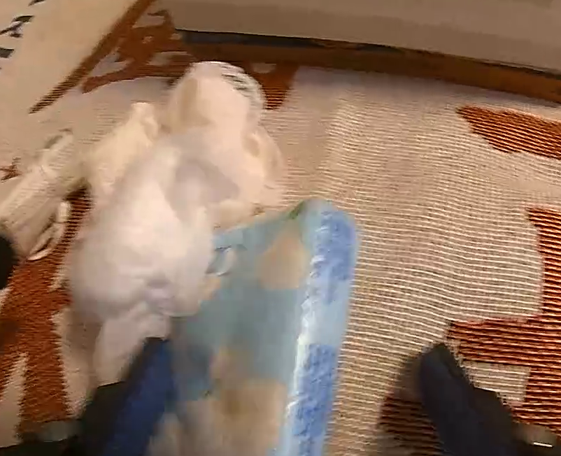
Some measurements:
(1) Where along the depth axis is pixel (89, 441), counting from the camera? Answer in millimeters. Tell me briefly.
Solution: Roughly 71mm from the viewpoint.
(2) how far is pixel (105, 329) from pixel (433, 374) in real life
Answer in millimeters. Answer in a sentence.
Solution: They're about 82mm apart.
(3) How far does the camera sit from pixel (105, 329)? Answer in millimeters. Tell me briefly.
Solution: 101mm.
